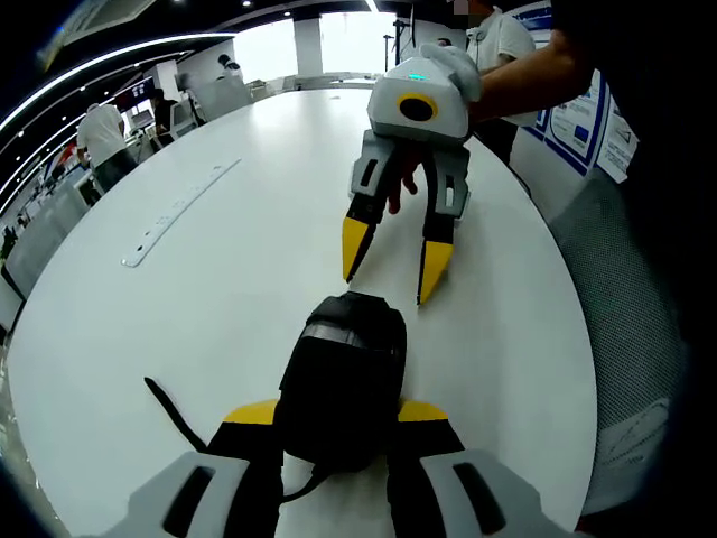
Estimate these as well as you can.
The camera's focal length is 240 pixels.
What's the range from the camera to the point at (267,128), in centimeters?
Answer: 57.0 centimeters, roughly.
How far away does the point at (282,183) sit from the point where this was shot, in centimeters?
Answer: It's about 32.8 centimeters away.
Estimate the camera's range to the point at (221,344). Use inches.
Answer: 6.9 inches, roughly.
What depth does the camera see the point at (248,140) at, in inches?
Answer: It's roughly 19.8 inches from the lens.
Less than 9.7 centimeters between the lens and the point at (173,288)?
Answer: no
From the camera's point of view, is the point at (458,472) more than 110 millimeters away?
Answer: no
